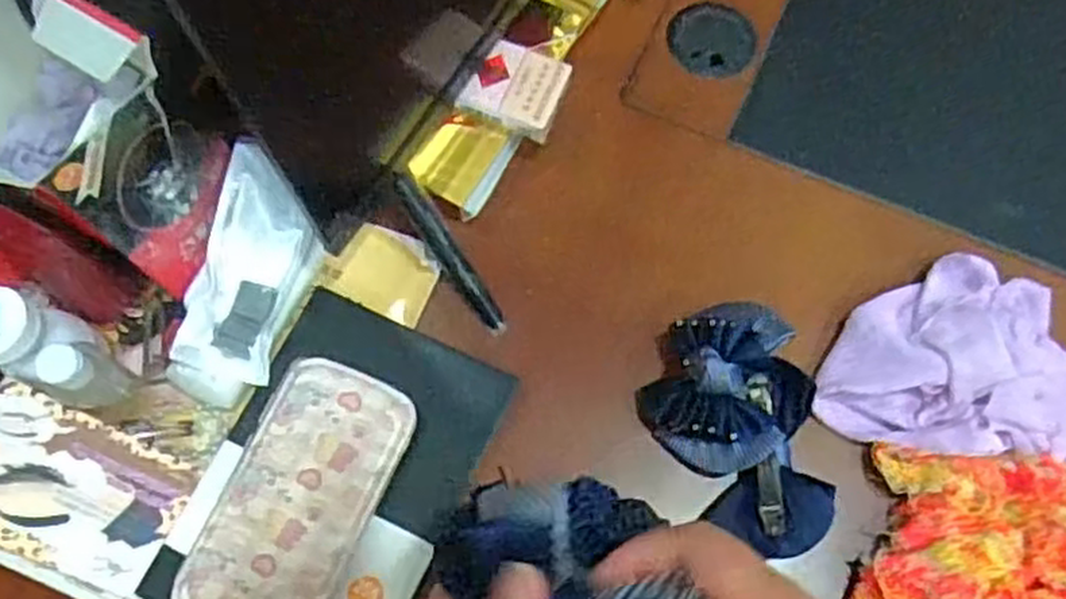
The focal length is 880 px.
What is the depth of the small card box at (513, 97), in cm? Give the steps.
Opposite edges: (471, 75), (556, 112)
True size across the view ≈ 6.1 cm
Size in pixels = sqrt((556 - 471)^2 + (112 - 75)^2) = 93 px
Distance from the camera = focal length * true size / size in pixels = 880 * 6.1 / 93 = 57.7 cm
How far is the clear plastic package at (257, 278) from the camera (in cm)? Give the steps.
Opposite edges: (257, 143), (187, 364)
True size across the view ≈ 14.3 cm
Size in pixels = sqrt((257 - 187)^2 + (364 - 143)^2) = 232 px
Distance from the camera = focal length * true size / size in pixels = 880 * 14.3 / 232 = 54.2 cm
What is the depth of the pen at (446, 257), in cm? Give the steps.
Opposite edges: (396, 172), (497, 331)
True size across the view ≈ 12.1 cm
Size in pixels = sqrt((497 - 396)^2 + (331 - 172)^2) = 188 px
Distance from the camera = focal length * true size / size in pixels = 880 * 12.1 / 188 = 56.6 cm
